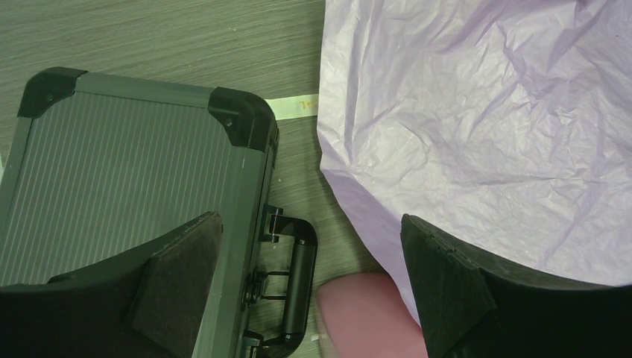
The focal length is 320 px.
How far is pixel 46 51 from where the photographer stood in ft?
1.208

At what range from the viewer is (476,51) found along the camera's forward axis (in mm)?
349

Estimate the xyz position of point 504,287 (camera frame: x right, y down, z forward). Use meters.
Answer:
(0.040, 0.023, 0.068)

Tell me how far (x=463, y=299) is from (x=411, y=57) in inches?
11.44

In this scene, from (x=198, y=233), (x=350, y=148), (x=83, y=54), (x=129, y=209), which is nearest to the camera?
(x=198, y=233)

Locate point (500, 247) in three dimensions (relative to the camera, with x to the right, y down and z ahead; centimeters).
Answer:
(20.7, 7.7, 35.8)

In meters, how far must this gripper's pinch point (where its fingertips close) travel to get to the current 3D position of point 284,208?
0.209

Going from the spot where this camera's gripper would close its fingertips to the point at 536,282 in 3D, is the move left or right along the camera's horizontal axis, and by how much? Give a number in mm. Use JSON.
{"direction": "right", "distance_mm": 51}

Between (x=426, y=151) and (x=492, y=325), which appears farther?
(x=426, y=151)

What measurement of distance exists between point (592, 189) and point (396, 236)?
0.248m

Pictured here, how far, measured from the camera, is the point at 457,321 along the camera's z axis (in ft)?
0.298

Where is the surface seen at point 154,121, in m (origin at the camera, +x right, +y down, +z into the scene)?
(-0.130, -0.046, 0.258)

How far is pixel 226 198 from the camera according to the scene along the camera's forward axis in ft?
0.829

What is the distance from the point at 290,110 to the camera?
369 mm

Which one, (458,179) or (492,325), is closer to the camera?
(492,325)

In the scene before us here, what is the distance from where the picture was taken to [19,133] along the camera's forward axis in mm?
257

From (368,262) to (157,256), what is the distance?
289mm

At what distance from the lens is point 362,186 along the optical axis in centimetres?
35.1

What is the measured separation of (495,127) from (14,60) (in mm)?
557

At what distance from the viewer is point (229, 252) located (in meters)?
0.249

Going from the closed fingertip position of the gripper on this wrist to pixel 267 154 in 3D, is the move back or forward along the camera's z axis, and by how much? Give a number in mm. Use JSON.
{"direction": "forward", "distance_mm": 125}

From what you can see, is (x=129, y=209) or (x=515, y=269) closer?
(x=515, y=269)

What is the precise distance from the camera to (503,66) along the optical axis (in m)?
0.358

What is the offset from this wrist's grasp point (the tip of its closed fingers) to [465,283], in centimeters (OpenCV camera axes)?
(4.3, 1.0, -6.3)

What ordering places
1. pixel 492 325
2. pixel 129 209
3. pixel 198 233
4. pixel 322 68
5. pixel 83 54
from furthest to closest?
1. pixel 83 54
2. pixel 322 68
3. pixel 129 209
4. pixel 198 233
5. pixel 492 325

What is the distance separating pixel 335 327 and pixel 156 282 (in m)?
0.186

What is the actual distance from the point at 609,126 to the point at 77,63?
627mm
